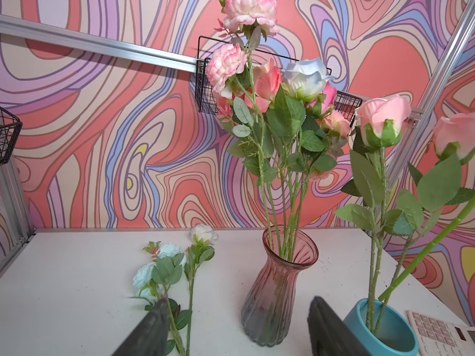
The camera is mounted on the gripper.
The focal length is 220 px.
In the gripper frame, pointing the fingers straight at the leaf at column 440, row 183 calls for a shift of 25.7cm right and 2.9cm down.
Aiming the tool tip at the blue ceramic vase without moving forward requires 16.7cm right and 17.4cm down.
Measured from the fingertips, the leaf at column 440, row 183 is 31.7cm away.
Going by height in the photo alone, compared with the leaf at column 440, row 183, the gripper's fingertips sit lower.
